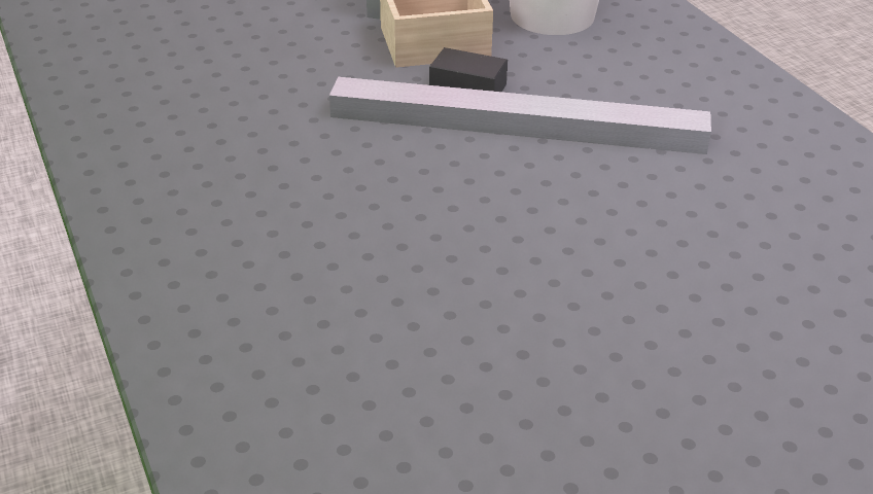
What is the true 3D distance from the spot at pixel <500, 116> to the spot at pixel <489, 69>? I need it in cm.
5.3 centimeters
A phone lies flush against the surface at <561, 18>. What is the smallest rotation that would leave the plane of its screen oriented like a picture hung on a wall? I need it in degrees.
7 deg
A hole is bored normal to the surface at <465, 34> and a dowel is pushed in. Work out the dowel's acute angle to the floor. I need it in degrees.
0 deg
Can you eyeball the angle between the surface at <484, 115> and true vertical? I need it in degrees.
1 deg
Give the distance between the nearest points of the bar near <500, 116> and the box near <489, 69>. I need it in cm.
1.1 centimeters
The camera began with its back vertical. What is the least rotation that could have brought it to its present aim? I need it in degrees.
39 deg
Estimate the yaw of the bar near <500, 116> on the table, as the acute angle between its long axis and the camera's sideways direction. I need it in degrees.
10 deg
